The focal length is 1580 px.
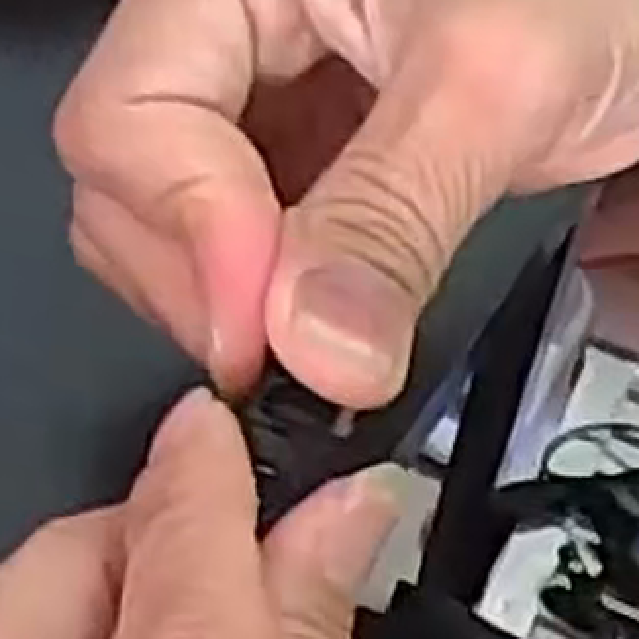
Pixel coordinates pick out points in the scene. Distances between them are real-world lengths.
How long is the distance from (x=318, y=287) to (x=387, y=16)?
43 mm

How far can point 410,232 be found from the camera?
0.687 feet

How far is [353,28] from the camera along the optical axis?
0.729ft

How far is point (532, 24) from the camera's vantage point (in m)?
0.205

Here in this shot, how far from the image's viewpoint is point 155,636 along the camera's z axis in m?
0.166

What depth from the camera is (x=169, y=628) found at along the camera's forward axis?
16.7 cm

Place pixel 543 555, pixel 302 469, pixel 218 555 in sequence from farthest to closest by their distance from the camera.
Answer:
pixel 543 555, pixel 302 469, pixel 218 555

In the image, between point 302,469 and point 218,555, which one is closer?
point 218,555

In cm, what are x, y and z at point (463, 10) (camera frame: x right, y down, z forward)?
(1.9, -4.0, 20.4)

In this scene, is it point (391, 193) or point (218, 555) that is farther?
point (391, 193)

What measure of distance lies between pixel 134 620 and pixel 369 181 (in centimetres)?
6.8

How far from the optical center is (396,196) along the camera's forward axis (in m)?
0.208

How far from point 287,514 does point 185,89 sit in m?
0.059

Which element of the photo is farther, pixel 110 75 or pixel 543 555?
pixel 543 555

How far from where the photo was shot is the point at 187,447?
0.192 m

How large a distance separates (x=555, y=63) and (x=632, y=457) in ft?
1.986

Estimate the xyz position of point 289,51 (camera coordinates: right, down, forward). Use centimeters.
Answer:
(-0.4, -3.9, 22.7)

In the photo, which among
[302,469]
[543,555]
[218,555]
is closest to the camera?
[218,555]

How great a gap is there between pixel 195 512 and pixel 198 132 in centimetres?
5.5

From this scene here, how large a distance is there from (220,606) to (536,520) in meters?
0.612

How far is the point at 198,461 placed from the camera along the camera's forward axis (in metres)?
0.190

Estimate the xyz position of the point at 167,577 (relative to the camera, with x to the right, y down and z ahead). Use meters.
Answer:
(-0.017, 0.028, 0.175)

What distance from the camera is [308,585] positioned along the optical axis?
19.4 cm
